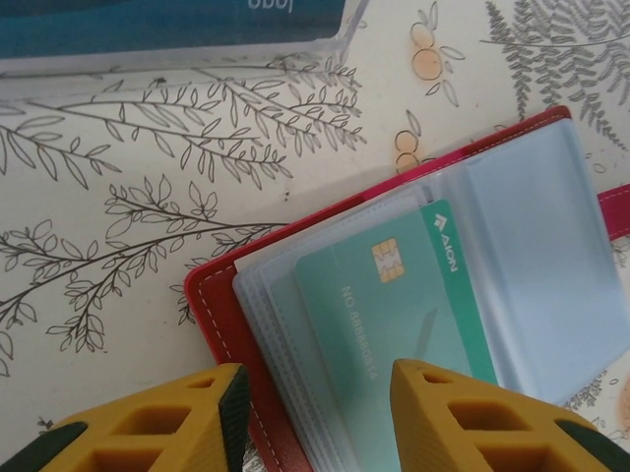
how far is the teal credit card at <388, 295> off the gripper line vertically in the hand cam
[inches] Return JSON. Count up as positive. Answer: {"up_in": 0.3}
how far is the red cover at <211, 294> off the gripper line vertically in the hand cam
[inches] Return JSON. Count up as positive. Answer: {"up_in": 0.7}
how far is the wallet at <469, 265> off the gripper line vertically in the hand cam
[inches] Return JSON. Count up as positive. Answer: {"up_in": 0.3}
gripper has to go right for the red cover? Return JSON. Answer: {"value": false}
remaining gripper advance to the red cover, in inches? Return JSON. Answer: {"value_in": 0.4}
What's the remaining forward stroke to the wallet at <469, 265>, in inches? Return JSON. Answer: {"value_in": 1.7}
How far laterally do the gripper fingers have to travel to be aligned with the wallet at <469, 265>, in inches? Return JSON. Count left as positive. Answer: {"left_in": -2.0}
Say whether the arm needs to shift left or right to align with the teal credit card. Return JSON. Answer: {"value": "right"}
